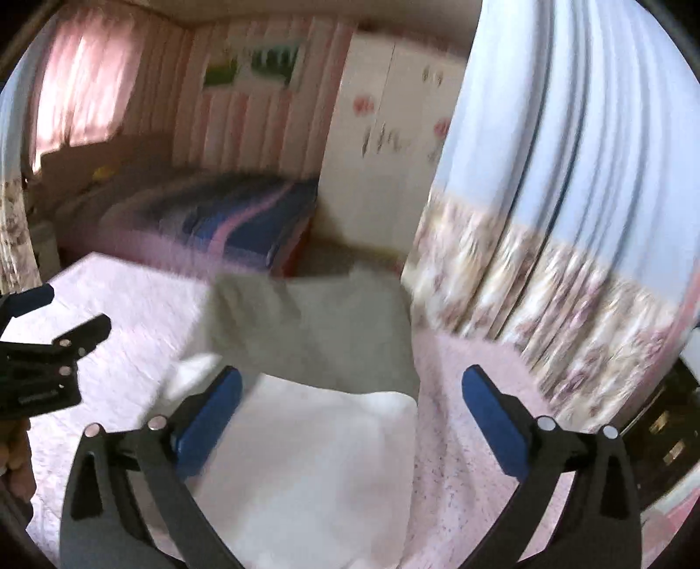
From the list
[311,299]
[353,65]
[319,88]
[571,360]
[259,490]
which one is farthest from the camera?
[319,88]

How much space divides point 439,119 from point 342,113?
2.909 ft

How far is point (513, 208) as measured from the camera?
0.406m

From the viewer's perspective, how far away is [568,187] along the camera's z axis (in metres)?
0.372

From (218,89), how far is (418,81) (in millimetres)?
2290

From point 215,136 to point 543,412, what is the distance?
11.950 feet

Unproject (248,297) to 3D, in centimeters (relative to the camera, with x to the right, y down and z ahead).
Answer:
(-12.1, 1.2, 30.3)

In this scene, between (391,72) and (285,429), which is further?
(391,72)

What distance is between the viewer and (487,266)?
0.456 meters

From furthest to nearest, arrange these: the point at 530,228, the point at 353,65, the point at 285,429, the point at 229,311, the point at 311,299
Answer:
the point at 353,65, the point at 530,228, the point at 311,299, the point at 229,311, the point at 285,429

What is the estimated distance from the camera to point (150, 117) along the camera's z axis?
207.4cm

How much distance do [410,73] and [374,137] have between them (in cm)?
75.3

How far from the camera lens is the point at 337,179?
92.91 inches

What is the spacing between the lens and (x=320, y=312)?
1.087ft

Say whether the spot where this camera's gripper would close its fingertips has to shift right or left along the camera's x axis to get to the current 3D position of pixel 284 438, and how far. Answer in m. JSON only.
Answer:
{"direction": "left", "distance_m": 0.052}

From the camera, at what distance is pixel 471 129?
0.394m

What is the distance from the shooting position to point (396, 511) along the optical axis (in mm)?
137

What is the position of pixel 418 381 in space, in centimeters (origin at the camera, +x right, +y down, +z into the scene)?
(6.7, 9.4, 25.3)

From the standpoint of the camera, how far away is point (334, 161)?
2.285 m

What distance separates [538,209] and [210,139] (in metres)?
3.468

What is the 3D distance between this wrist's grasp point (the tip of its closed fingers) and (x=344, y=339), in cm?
17.2

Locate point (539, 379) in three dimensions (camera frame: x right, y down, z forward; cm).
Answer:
(47.9, 23.2, 53.5)

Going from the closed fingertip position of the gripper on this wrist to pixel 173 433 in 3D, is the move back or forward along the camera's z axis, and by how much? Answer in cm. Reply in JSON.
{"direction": "back", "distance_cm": 7.0}

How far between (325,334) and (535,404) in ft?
1.252

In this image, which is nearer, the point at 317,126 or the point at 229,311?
the point at 229,311

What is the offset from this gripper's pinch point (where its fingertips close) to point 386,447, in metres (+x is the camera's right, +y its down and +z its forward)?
(0.026, 0.087, 0.054)

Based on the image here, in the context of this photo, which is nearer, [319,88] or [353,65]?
[353,65]
